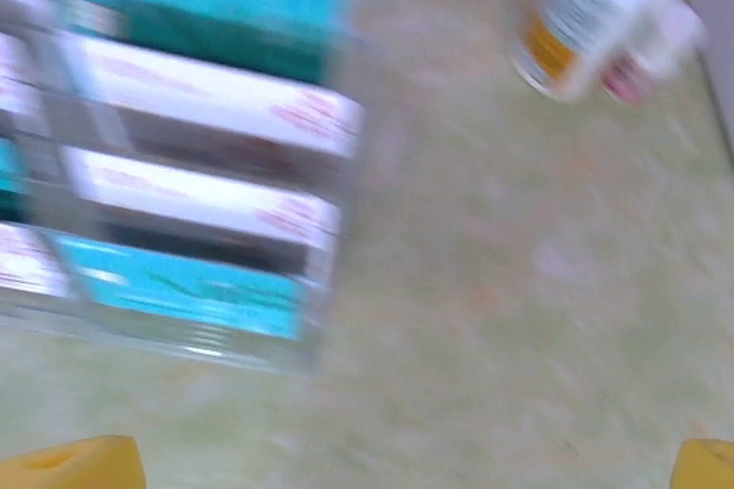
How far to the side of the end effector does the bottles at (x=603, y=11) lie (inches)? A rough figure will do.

right by 3 in

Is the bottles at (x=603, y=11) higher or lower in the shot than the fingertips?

higher

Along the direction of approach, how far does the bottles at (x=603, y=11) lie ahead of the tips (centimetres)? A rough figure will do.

19 cm

